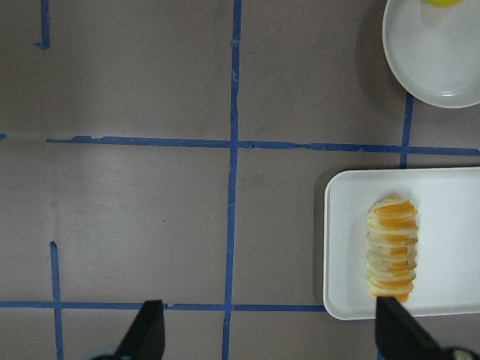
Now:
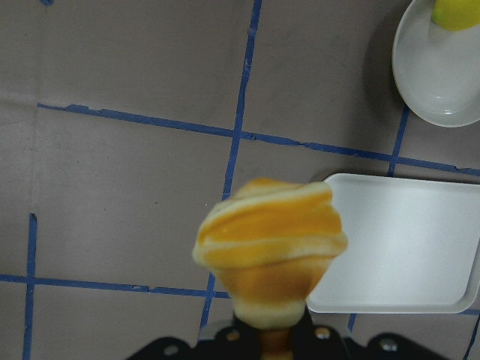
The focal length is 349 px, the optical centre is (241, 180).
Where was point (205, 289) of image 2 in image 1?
[222, 302]
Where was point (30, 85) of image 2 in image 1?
[38, 123]
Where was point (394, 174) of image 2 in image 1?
[407, 165]
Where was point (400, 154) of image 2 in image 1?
[410, 144]
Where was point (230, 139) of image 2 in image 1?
[228, 149]
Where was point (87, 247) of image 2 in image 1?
[105, 270]
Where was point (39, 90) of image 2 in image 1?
[46, 126]
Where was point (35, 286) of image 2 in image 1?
[62, 310]
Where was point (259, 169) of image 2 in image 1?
[262, 177]
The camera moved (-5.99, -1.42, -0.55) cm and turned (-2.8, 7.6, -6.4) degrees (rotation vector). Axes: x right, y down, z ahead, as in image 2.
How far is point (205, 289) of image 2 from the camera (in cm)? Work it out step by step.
In image 1: (222, 302)
Lens distortion: small
With the camera's turn undone = (222, 302) rotated by (2.8, -7.6, 6.4) degrees = (163, 280)
Disparity in x = 163 − 205 = -42 px
Pixels from centre = 163 − 241 = -78 px
Depth = (focal length × move right − pixels from centre × move ahead) / disparity = (349 × (-5.99) − (-78) × (-0.55)) / (-42) = (-2090.51 − 42.9) / (-42) = -2133.41 / (-42) = 50.8 cm
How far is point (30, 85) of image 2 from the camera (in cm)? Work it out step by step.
In image 1: (38, 123)
Lens distortion: small
With the camera's turn undone = (38, 123) rotated by (2.8, -7.6, 6.4) degrees = (-23, 72)
Disparity in x = -23 − 30 = -53 px
Pixels from centre = -23 − 241 = -264 px
Depth = (focal length × move right − pixels from centre × move ahead) / disparity = (349 × (-5.99) − (-264) × (-0.55)) / (-53) = (-2090.51 − 145.2) / (-53) = -2235.71 / (-53) = 42.2 cm
